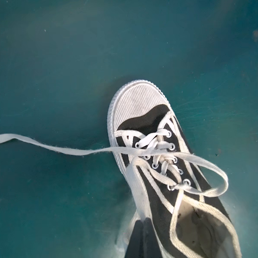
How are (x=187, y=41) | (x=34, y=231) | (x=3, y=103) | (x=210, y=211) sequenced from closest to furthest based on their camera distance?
(x=210, y=211)
(x=34, y=231)
(x=3, y=103)
(x=187, y=41)

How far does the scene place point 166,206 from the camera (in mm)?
134

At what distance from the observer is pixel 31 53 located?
0.754 ft

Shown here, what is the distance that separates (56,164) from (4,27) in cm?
19.9

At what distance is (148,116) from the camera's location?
0.18 metres

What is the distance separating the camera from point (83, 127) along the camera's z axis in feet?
0.69

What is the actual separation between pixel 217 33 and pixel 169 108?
17.8 cm

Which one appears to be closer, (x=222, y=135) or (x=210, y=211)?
(x=210, y=211)

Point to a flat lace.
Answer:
[138,192]

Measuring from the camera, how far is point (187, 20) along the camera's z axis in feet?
0.82

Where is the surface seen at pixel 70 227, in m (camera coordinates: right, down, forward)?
(-0.075, 0.120, 0.187)

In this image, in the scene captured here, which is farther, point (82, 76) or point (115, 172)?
point (82, 76)

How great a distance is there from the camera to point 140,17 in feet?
0.81

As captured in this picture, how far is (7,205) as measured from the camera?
7.50 inches

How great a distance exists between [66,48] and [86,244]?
0.848 ft

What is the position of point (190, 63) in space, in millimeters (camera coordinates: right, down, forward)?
(103, -99, 237)

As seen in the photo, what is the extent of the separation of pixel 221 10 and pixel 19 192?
1.362 feet

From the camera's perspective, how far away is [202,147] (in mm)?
211
